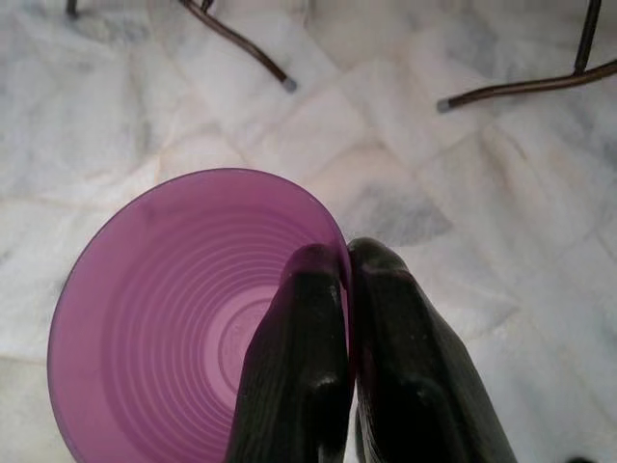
> distance from camera to the purple plastic cup at [164, 309]? I need it in cm. No need to be exact. Number only.
13
> Distance of the spot at pixel [249, 285] from camera < 30 cm? Write 1 for yes and 0 for no.
1
> Depth reading at the spot at pixel [369, 264]? I need it in cm. No need to be exact. Number only.
8
> In this picture, how far from the camera is the spot at pixel [205, 17]? I need it in cm. No need to be exact. Number only.
79
> whether the spot at pixel [13, 73] is farther from the viewer than the spot at pixel [465, 264]
Write 1 for yes and 0 for no.
1
> Report the depth value at the spot at pixel [446, 241]. I need it in cm. No need to be exact. Number only.
75
